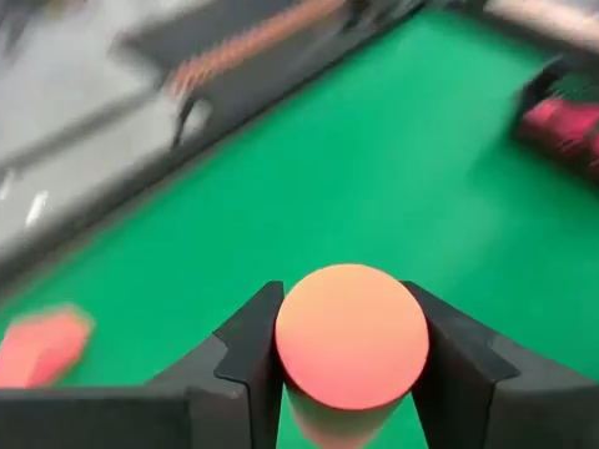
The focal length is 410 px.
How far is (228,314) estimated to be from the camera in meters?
0.294

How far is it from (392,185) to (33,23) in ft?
7.712

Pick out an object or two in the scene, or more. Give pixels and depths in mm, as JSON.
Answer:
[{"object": "salmon-orange cylinder", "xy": [352, 336], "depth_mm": 76}]

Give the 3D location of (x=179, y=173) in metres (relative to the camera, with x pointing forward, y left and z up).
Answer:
(0.368, 0.109, 0.046)

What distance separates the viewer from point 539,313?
1.016 feet

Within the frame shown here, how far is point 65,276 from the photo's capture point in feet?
0.994

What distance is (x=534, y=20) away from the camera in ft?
1.838

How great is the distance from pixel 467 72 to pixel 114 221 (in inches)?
17.12

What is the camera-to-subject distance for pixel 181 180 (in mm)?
366

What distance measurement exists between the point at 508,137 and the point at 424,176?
0.113m

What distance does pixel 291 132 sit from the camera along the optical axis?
16.19 inches

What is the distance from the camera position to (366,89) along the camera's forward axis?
0.463 m

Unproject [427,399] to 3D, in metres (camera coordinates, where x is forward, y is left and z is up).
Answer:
(0.081, -0.026, -0.036)

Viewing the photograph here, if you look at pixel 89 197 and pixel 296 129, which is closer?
pixel 89 197

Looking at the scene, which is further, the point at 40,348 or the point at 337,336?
the point at 40,348

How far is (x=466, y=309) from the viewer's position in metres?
0.308

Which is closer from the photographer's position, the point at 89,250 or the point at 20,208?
the point at 89,250

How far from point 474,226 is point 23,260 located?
0.364 meters
